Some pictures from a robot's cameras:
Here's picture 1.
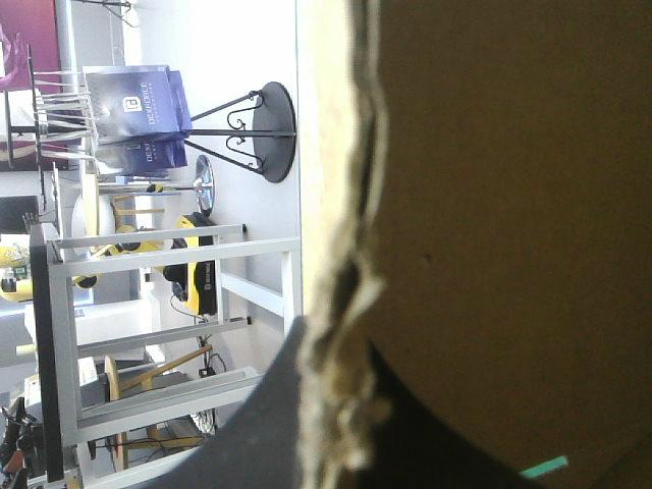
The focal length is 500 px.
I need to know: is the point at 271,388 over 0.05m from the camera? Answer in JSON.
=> {"value": true}
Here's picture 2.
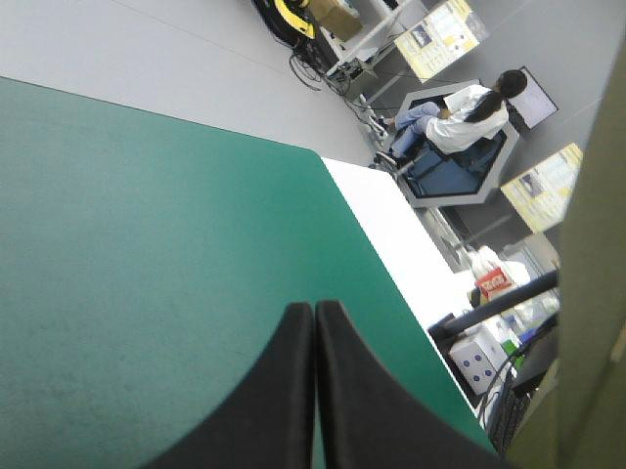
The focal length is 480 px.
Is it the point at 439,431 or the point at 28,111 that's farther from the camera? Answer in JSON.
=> {"value": "point at 28,111"}
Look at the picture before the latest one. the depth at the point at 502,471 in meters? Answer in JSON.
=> {"value_m": 0.060}
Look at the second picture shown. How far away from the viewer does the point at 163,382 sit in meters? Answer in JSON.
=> {"value_m": 0.434}
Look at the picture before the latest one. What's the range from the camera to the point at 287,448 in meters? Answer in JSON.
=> {"value_m": 0.067}
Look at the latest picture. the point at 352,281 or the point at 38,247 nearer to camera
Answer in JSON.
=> {"value": "point at 38,247"}
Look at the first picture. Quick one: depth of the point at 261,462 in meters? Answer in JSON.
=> {"value_m": 0.063}
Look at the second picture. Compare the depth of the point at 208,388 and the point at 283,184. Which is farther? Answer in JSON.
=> {"value": "point at 283,184"}
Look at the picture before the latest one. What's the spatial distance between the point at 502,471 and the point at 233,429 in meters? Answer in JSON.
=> {"value_m": 0.036}
